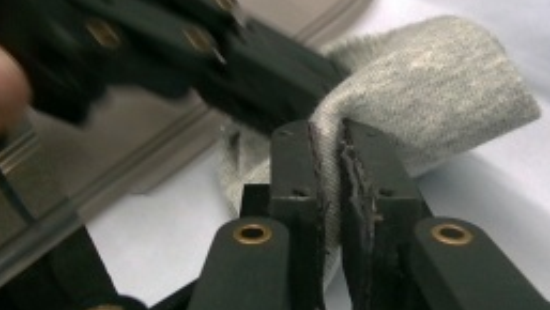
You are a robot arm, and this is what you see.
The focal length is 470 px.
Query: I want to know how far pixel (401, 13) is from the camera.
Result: approximately 7.1in
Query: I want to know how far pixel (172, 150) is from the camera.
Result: approximately 6.9in
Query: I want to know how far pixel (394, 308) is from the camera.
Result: approximately 3.0in
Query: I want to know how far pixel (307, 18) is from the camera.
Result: approximately 7.7in
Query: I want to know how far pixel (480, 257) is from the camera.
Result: approximately 2.4in
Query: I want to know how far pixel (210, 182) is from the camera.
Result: approximately 6.5in
